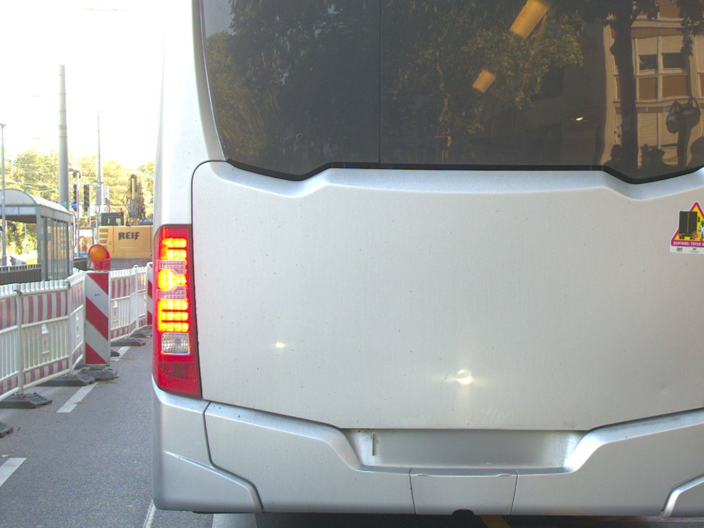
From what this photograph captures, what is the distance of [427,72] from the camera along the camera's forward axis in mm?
6079

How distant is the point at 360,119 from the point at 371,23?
1.22ft

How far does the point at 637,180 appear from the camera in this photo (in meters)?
6.05

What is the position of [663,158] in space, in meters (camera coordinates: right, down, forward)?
(1.22, -0.41, 6.09)

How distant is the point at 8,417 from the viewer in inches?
528

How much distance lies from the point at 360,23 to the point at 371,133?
43 cm

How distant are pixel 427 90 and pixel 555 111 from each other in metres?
0.51

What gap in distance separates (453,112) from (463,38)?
0.29 meters

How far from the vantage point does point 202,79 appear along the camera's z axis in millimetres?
6084

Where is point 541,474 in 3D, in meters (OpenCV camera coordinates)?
(0.74, 0.81, 6.04)

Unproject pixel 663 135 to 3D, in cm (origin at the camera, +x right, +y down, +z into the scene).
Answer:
(123, -50, 611)

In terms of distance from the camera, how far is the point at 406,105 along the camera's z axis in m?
6.03

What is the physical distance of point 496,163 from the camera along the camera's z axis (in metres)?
6.13

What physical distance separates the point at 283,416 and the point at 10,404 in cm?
770

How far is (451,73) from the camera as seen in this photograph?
6116 mm

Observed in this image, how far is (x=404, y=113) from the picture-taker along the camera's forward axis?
239 inches

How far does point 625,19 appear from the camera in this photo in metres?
6.02

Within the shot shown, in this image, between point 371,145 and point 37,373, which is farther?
point 37,373

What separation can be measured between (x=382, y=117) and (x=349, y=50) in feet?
0.96

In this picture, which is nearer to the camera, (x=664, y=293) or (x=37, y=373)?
(x=664, y=293)

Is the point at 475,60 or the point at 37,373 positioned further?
the point at 37,373
